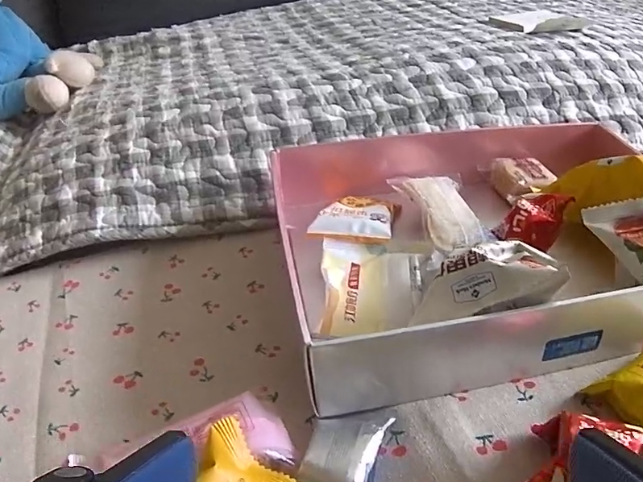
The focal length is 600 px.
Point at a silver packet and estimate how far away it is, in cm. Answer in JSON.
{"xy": [346, 459], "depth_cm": 24.3}
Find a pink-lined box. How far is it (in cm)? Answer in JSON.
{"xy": [532, 351], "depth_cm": 27.7}
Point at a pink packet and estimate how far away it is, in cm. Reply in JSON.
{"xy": [268, 431], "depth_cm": 24.8}
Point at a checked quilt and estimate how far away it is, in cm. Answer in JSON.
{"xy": [383, 72], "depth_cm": 48.3}
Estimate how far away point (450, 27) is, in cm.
60.5
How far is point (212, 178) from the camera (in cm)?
41.5
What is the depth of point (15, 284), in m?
0.372
